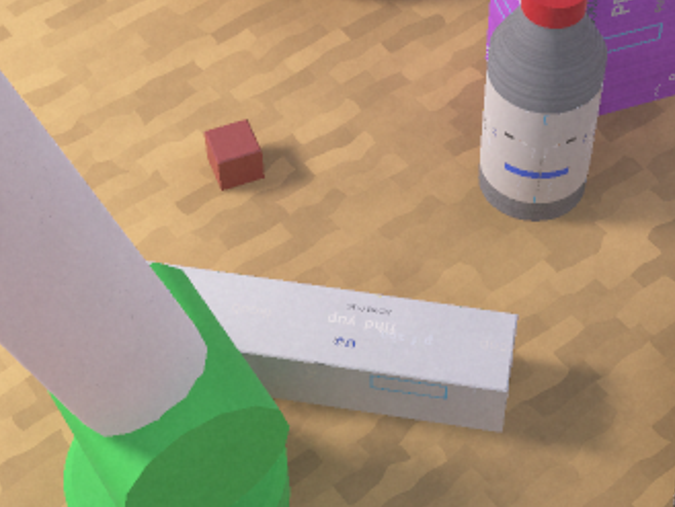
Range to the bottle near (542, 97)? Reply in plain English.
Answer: Estimated at 703 mm.
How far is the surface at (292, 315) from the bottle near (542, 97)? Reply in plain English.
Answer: My estimate is 153 mm.
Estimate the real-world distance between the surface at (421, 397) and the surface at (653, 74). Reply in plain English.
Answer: About 233 mm.
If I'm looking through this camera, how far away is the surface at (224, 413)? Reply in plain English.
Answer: That's 574 mm.
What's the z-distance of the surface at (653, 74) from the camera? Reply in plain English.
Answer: About 806 mm from the camera.
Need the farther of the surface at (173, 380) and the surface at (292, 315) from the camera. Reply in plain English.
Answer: The surface at (292, 315) is more distant.
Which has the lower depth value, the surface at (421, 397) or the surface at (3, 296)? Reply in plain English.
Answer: I'd say the surface at (3, 296).
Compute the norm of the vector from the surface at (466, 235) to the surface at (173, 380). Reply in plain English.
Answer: Close to 251 mm.
